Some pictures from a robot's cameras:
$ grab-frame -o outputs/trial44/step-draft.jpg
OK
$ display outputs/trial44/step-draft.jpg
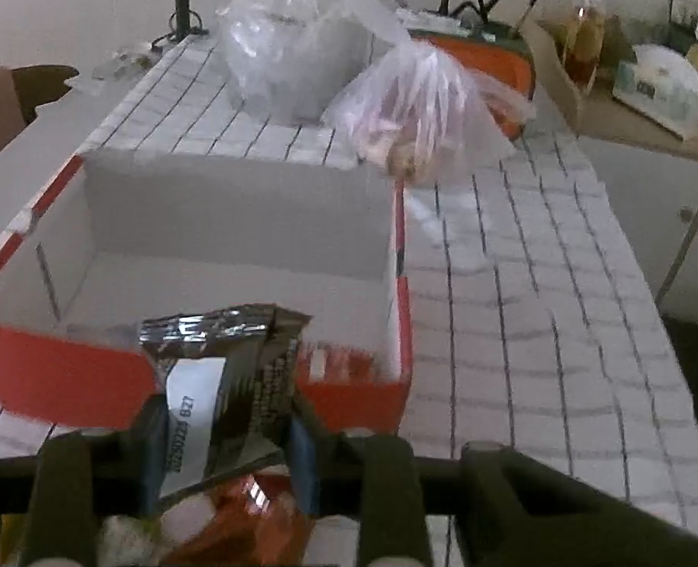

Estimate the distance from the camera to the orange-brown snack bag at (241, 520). 29.2cm
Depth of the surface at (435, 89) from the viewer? 60.8cm
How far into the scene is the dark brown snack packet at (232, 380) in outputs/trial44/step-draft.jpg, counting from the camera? 12.4cm
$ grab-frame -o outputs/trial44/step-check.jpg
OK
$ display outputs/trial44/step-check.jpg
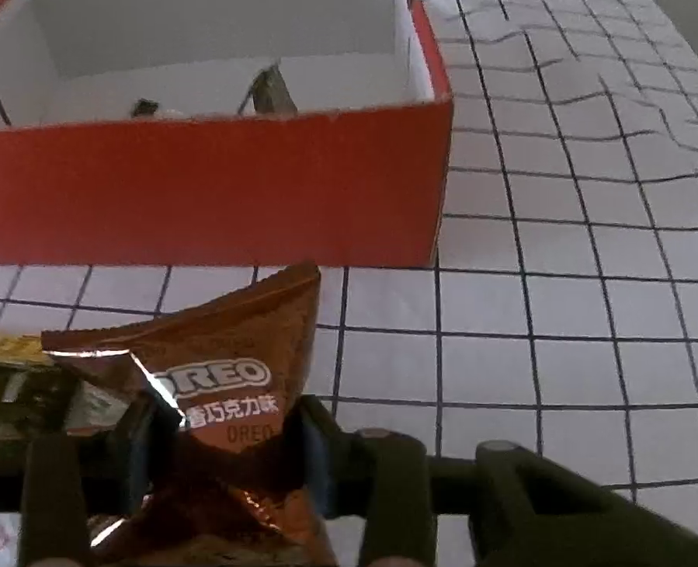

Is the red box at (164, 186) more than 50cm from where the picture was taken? No
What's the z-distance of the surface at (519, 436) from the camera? 24.9cm
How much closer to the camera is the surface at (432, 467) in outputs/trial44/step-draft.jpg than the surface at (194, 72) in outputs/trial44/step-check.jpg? 31.6cm
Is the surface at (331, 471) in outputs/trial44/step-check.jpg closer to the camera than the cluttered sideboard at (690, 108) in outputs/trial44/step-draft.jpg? Yes
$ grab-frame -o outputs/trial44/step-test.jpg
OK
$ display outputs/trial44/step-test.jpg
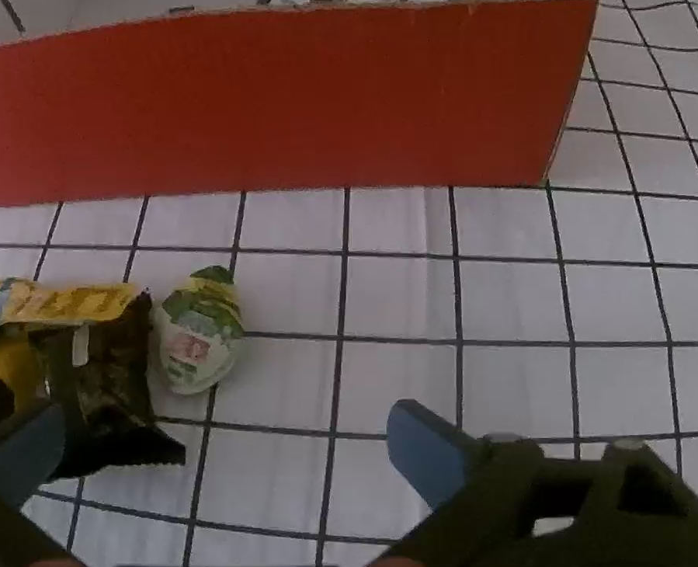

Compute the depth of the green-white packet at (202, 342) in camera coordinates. 21.2cm
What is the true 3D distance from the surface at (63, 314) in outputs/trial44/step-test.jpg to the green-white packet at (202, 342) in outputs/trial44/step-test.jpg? 5.7cm
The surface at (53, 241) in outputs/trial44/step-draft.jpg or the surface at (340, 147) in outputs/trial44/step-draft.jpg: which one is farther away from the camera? The surface at (340, 147) in outputs/trial44/step-draft.jpg
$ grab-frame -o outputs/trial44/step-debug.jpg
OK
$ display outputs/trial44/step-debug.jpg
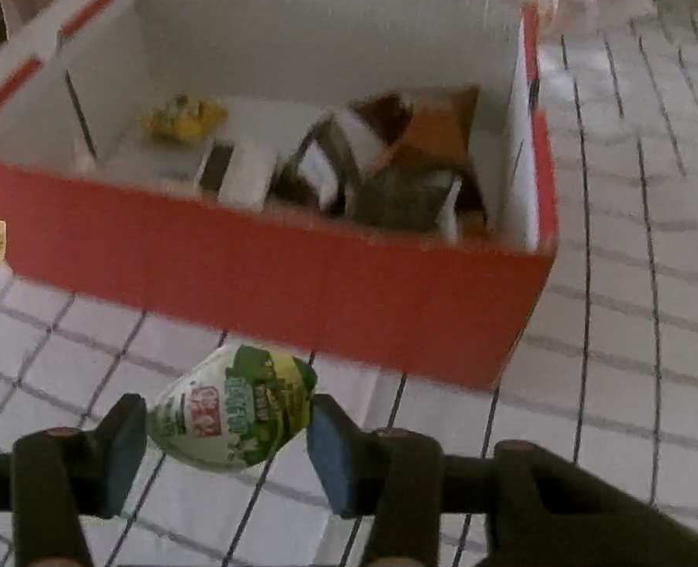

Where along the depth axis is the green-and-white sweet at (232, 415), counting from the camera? 13.9cm
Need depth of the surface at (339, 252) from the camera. 21.1cm
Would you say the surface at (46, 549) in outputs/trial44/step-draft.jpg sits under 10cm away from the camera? Yes
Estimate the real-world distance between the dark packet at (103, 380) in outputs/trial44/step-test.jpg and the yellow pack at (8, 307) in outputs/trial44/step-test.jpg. 6.4cm
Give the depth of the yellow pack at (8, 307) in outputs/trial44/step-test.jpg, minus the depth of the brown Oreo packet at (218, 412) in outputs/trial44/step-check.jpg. 9.5cm
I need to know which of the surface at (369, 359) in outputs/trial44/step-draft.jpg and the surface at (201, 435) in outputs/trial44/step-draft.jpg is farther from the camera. The surface at (369, 359) in outputs/trial44/step-draft.jpg
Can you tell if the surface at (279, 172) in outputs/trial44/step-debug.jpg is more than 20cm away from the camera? Yes
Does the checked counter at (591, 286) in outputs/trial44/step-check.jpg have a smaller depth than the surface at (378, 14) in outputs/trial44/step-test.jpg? No
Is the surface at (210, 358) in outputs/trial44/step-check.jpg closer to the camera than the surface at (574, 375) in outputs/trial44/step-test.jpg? Yes
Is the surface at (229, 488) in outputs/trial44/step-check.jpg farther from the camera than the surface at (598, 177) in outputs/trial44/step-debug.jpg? No
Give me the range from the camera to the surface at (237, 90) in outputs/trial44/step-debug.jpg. 41.5cm
